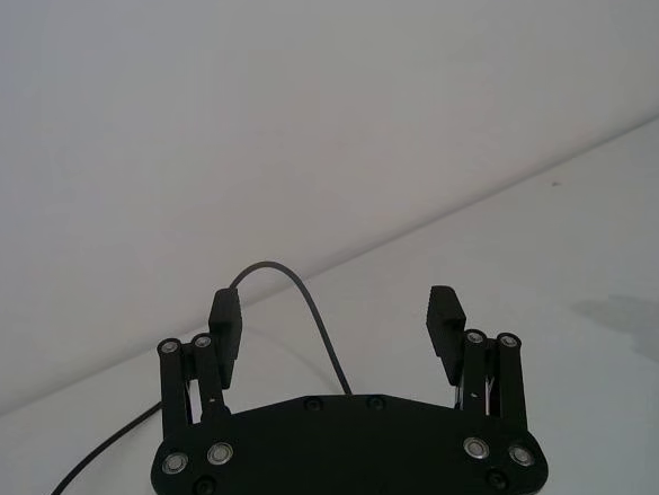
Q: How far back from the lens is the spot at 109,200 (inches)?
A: 13.7
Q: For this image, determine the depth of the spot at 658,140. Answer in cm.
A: 61.4
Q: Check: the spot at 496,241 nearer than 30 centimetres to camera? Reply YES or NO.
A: NO
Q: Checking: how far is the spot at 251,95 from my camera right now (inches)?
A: 15.0
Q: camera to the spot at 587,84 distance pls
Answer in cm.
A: 59.5
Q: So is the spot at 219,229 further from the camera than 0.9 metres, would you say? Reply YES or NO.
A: NO
